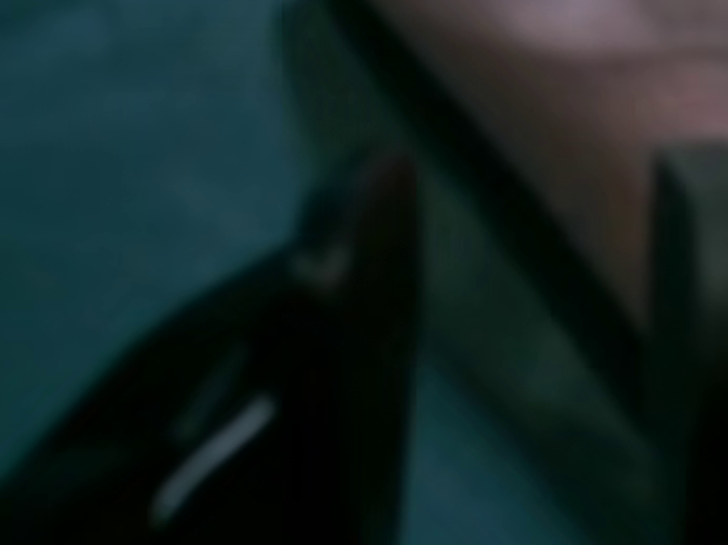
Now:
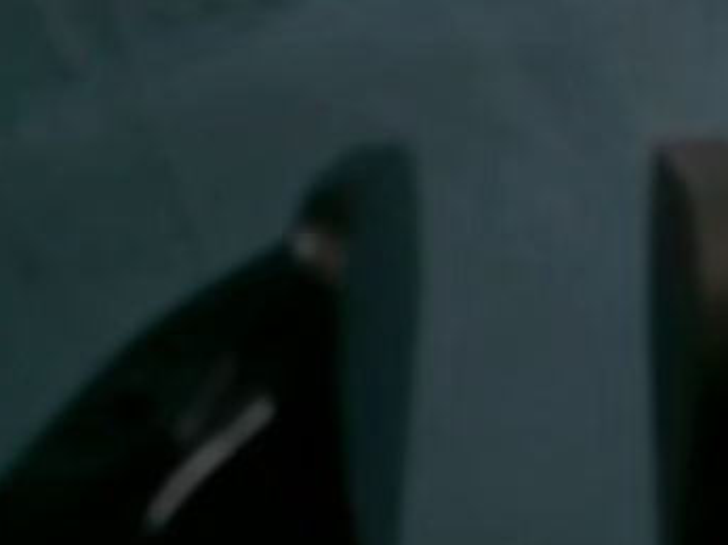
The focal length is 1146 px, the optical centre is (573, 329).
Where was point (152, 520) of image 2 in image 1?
on the gripper
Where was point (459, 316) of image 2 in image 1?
hidden
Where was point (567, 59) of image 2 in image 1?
[224, 127]
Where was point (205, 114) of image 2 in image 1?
out of view
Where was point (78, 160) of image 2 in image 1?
out of view
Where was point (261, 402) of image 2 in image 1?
on the gripper
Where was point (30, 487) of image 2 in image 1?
on the gripper
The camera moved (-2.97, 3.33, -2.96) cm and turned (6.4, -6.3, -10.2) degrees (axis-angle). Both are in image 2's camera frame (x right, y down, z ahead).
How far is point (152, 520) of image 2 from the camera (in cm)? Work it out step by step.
Match in image 1: it moves with the camera, so can't triangulate
Depth ≈ 7.3 cm
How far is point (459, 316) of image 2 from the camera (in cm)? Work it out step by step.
Match in image 1: hidden, so can't triangulate
Depth ≈ 21.5 cm
